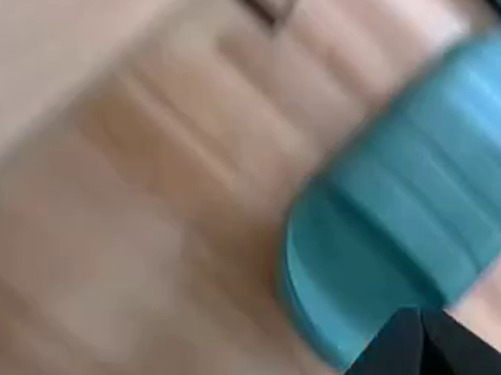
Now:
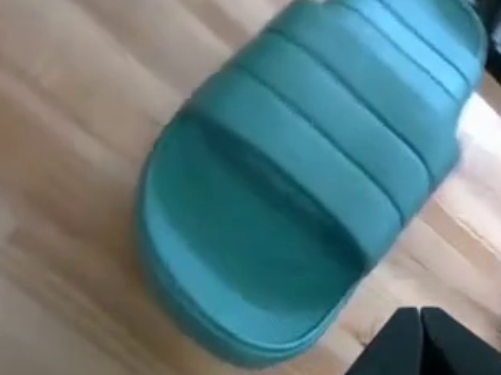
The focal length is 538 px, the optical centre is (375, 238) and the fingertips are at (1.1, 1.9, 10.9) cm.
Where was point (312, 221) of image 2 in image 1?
[409, 271]
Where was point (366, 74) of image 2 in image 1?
[466, 154]
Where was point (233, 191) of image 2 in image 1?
[351, 242]
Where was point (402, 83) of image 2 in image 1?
[491, 159]
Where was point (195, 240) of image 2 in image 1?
[321, 278]
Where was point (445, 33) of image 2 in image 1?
out of view
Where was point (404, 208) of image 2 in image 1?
[481, 262]
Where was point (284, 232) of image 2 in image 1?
[387, 277]
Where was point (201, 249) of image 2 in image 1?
[325, 285]
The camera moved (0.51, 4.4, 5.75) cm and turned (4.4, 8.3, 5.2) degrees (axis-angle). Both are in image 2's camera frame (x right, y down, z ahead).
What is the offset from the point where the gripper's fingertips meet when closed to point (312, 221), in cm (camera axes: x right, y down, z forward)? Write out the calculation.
In image 1: (409, 271)
Lens distortion: small
Corrected for the turn = (409, 271) rotated by (-4.4, -8.3, -5.2) degrees = (336, 313)
Parallax in y = 313 − 221 = 92 px
Pixels from centre = 313 − 238 = 75 px
Depth = (focal length × move down − pixels from centre × move ahead) / parallax = (538 × 4.4 − 75 × 5.75) / 92 = (2367.2 − 431.25) / 92 = 1935.95 / 92 = 21.0 cm
Right of the camera = (x − centre x) × depth / focal length = (312 − 375) × 21.0 / 538 = -2.5 cm
Down from the camera = (y − centre y) × depth / focal length = (221 − 238) × 21.0 / 538 = -0.7 cm
Offset = (right, down, depth) − fingertips = (-2.5, -0.7, 21.0) − (1.1, 1.9, 10.9) = (-3.6, -2.6, 10.1) cm
Is that point where the fingertips would close? no
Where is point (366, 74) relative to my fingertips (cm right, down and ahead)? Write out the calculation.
In image 1: (466, 154)
Lens distortion: small
Corrected for the turn = (466, 154) rotated by (-4.4, -8.3, -5.2) degrees = (381, 193)
Parallax in y = 193 − 74 = 119 px
Pixels from centre = 193 − 238 = -45 px
Depth = (focal length × move down − pixels from centre × move ahead) / parallax = (538 × 4.4 − (-45) × 5.75) / 119 = (2367.2 − (-258.75)) / 119 = 2625.95 / 119 = 22.1 cm
Right of the camera = (x − centre x) × depth / focal length = (366 − 375) × 22.1 / 538 = -0.4 cm
Down from the camera = (y − centre y) × depth / focal length = (74 − 238) × 22.1 / 538 = -6.7 cm
Offset = (right, down, depth) − fingertips = (-0.4, -6.7, 22.1) − (1.1, 1.9, 10.9) = (-1.5, -8.6, 11.2) cm
Is that point where the fingertips would close? no
